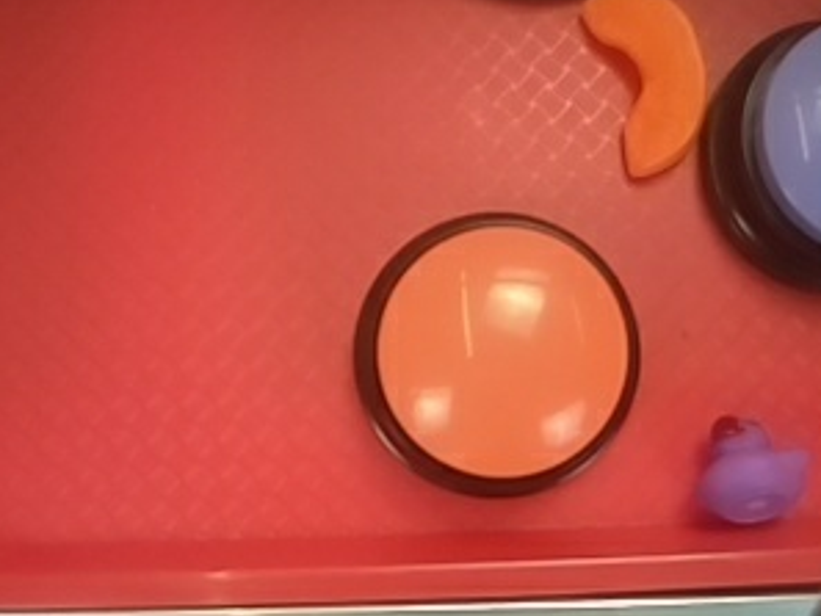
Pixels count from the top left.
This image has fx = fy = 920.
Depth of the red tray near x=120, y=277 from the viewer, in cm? Close to 28.7cm.
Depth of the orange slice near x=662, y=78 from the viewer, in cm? Close to 28.5cm.
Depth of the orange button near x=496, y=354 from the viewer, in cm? Close to 25.7cm.
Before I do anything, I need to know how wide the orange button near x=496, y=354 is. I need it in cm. About 8.0cm.
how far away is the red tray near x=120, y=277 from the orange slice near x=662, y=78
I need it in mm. About 182mm, straight-line.
